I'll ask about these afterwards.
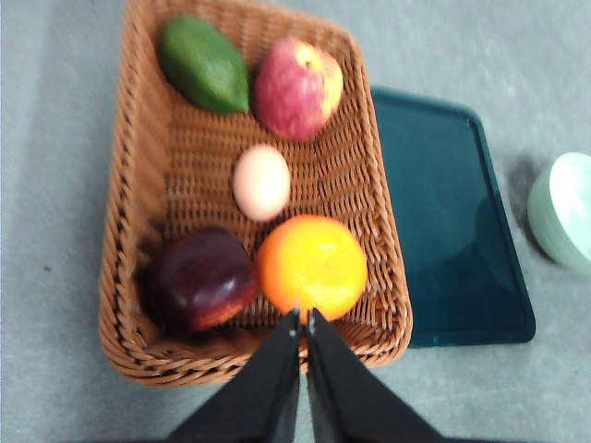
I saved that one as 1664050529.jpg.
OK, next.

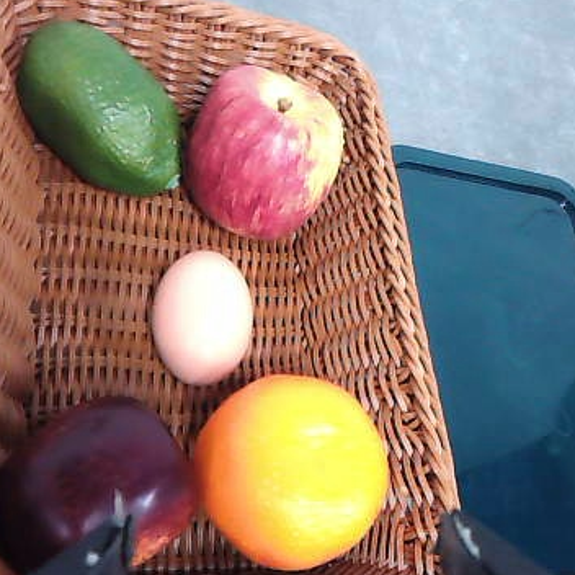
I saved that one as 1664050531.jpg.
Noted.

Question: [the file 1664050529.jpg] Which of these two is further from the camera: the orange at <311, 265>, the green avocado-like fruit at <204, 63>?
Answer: The green avocado-like fruit

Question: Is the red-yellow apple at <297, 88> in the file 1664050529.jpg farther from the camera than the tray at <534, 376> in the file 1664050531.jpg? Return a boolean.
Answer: False

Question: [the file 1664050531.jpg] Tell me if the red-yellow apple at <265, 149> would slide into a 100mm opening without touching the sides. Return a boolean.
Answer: True

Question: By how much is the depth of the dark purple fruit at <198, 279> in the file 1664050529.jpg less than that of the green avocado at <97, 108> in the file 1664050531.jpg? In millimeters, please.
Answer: 75mm

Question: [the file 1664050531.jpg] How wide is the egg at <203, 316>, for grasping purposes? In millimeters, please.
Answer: 42mm

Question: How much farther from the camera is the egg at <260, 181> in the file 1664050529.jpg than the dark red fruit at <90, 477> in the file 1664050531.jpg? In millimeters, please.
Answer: 65mm

